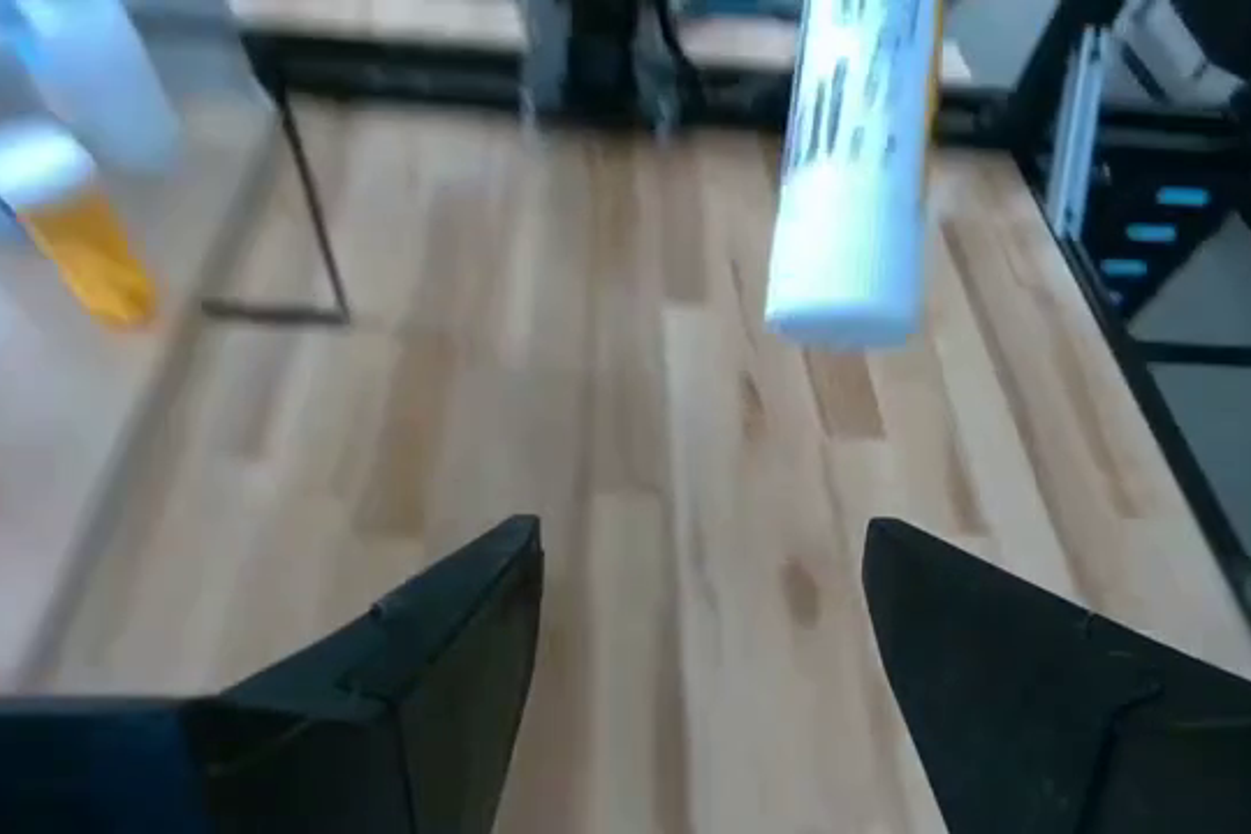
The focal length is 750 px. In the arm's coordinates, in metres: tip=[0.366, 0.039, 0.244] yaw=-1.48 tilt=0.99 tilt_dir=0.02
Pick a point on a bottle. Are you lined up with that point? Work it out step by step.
Bottle: pixel (35, 165)
Where the gripper would land if lowered vertically: (613, 831)
Gap right in the image ≈ -0.187 m
Gap up in the image ≈ 0.141 m
Image right, in the arm's axes = (cos(yaw), sin(yaw)) = (cos(-1.48), sin(-1.48)) = (0.091, -0.996)
Image up, in the arm's axes = (-sin(yaw), cos(yaw)) = (0.996, 0.091)
Move = gap right × image right + gap up × image up = -0.187 × (0.091, -0.996) + 0.141 × (0.996, 0.091) = (0.123, 0.199) m
Goal = tip + move = (0.366, 0.039) + (0.123, 0.199) = (0.489, 0.238) m
Distance to move = √(0.123² + 0.199²) = 0.234 m
Lined up (within 0.02 m)? 0.234 ≥ 0.02, so no
